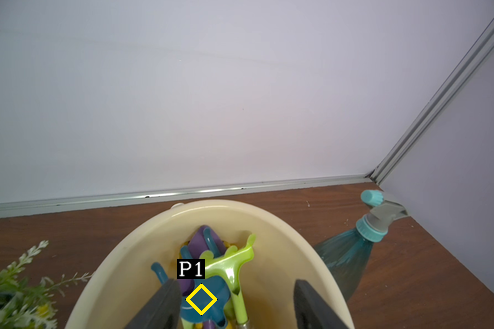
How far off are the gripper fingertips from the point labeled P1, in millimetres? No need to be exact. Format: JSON {"result_mm": 128}
